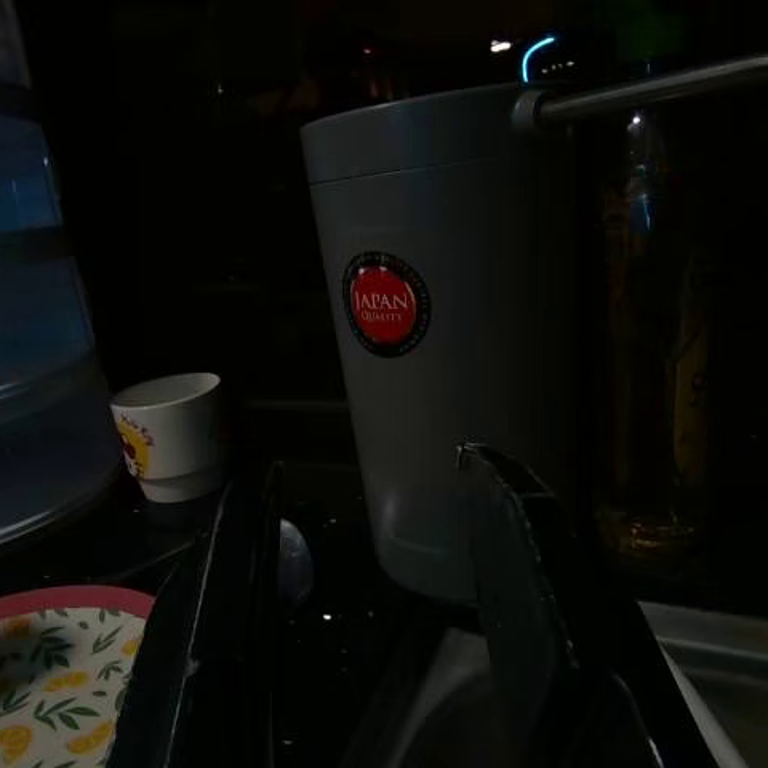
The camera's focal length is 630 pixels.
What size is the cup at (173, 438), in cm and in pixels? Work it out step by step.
Real size ≈ 10.2 cm
Edge pixels: (162, 377), (185, 500)
Size in the image = sqrt((185 - 162)^2 + (500 - 377)^2) = 125 px
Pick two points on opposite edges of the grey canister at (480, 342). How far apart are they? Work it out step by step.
Real size ≈ 11.2 cm
Edge pixels: (343, 367), (573, 326)
Size in the image = sqrt((573 - 343)^2 + (367 - 326)^2) = 234 px
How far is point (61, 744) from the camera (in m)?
0.253
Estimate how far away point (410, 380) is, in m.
0.293
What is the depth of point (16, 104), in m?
0.450
